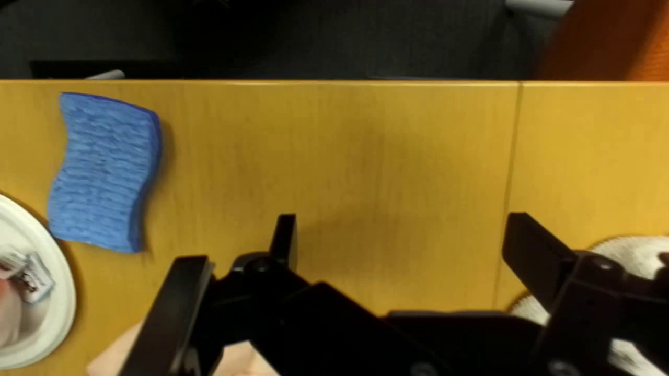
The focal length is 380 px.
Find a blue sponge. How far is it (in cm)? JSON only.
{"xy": [115, 142], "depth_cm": 27.6}
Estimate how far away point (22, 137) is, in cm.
29.1
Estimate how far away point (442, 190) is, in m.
0.296
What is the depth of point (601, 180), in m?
0.292
